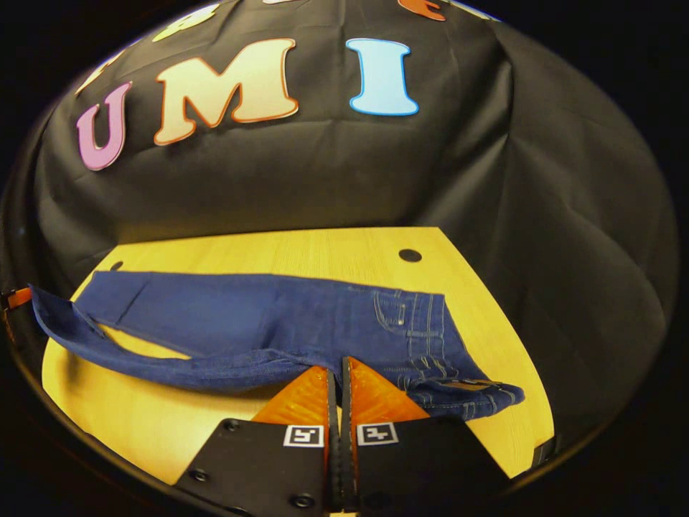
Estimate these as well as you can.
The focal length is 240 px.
depth reading for the spot at (x=240, y=101)	37.2 centimetres.
the spot at (x=479, y=230) vs the table near (x=280, y=251) farther	The spot at (x=479, y=230).
depth reading for the jeans near (x=251, y=316)	35.2 centimetres.
farther item, the spot at (x=169, y=235) vs the spot at (x=430, y=321)	The spot at (x=169, y=235).
the spot at (x=428, y=207) distance to camera	65.0 centimetres.
the spot at (x=352, y=303) range from camera	39.3 centimetres.
the spot at (x=512, y=313) depth value	69.8 centimetres.
